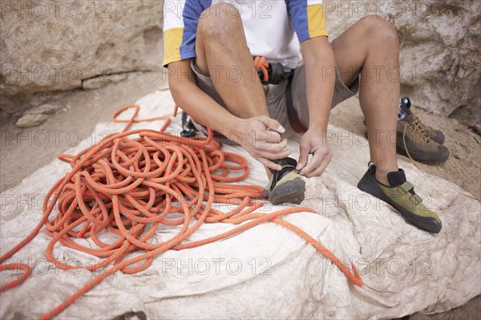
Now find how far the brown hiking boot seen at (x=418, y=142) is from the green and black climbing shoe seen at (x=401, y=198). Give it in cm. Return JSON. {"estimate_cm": 33.3}
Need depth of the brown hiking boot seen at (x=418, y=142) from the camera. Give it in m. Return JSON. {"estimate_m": 1.424}
